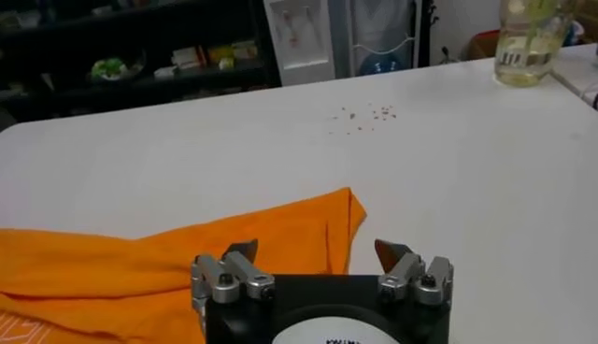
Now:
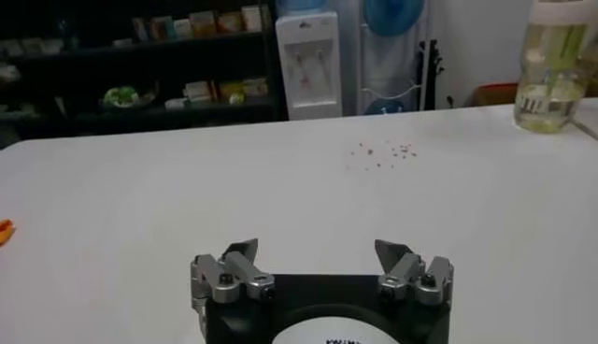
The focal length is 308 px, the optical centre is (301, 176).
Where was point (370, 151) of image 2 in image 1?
[352, 115]
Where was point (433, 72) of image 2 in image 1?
[427, 22]
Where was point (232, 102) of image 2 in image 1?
[222, 67]
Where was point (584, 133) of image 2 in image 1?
[561, 85]
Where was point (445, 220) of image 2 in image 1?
[419, 179]
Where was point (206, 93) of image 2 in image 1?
[194, 60]
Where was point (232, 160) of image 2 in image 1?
[220, 131]
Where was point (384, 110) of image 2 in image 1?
[378, 66]
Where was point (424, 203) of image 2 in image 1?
[402, 163]
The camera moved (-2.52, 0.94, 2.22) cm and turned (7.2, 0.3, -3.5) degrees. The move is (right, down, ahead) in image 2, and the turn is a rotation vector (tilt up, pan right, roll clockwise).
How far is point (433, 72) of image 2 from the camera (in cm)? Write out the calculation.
Same point in image 1: (427, 22)
Lens distortion: small
With the camera's turn undone = (427, 22) rotated by (-7.2, -0.3, 3.5) degrees = (426, 75)
Disparity in x = 426 − 433 = -7 px, too small to triangulate
Depth by eye ≈ 177.6 cm
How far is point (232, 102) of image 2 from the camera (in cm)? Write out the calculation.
Same point in image 1: (222, 67)
Lens distortion: small
With the camera's turn undone = (222, 67) rotated by (-7.2, -0.3, 3.5) degrees = (229, 104)
Disparity in x = 229 − 232 = -3 px, too small to triangulate
Depth by eye ≈ 180.4 cm
